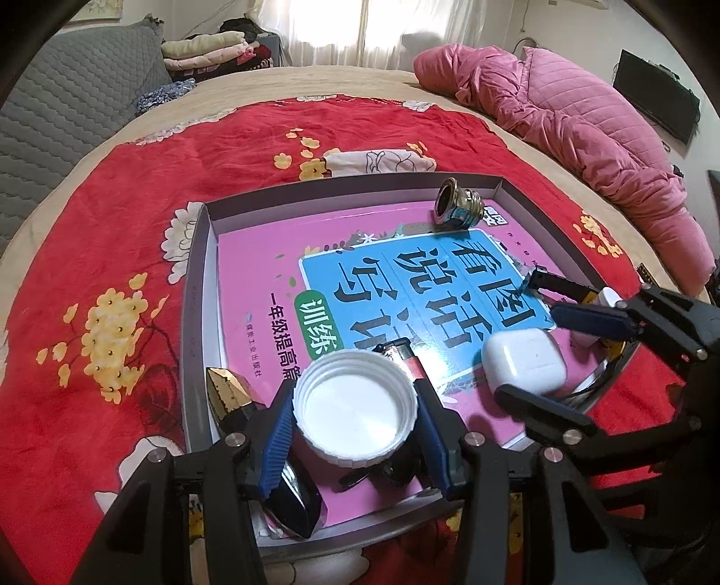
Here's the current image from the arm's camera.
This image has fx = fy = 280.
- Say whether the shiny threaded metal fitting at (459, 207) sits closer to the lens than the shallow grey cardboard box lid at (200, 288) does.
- no
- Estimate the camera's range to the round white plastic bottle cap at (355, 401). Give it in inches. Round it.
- 4 inches, roughly.
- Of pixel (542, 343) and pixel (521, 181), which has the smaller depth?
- That's pixel (542, 343).
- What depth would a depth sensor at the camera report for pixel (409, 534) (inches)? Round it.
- 4 inches from the camera.
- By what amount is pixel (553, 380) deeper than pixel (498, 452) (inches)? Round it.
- 2 inches behind.
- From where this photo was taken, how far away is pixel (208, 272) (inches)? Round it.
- About 6 inches from the camera.
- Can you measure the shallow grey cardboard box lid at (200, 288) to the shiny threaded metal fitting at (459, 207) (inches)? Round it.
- Roughly 8 inches.
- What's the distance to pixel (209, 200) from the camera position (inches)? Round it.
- Around 9 inches.
